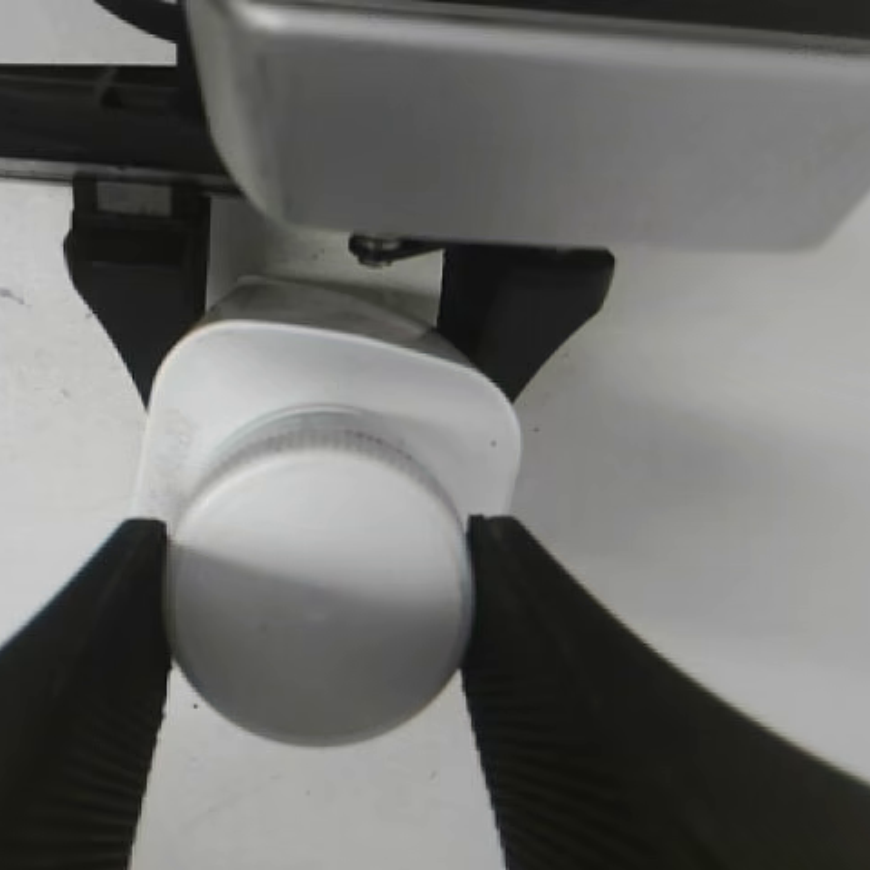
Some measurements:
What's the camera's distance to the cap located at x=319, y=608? 10.6 cm
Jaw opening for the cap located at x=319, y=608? 3.8 cm
